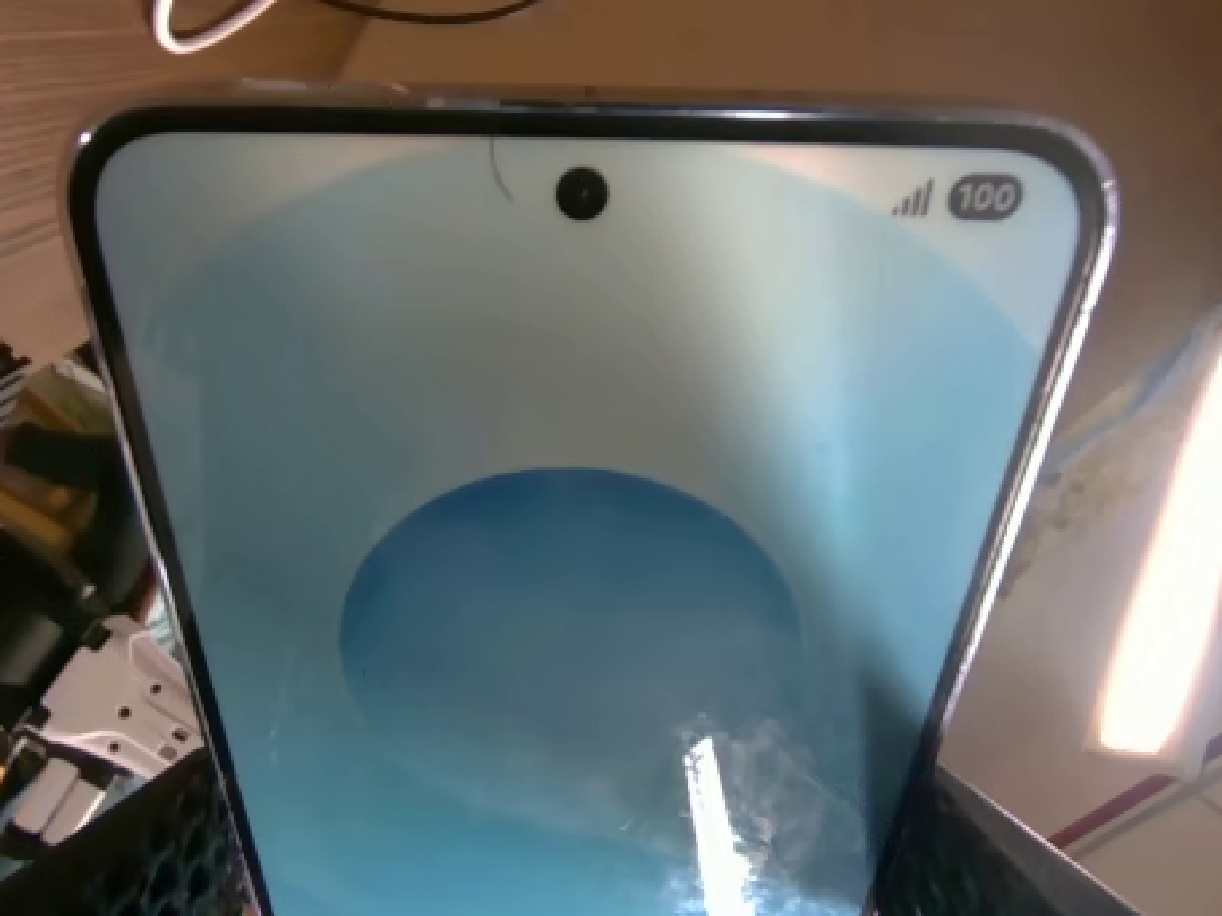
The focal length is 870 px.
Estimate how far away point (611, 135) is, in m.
0.062
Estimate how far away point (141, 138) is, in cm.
6.3
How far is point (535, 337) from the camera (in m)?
0.069
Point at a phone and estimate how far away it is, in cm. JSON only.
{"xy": [584, 374], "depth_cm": 7.0}
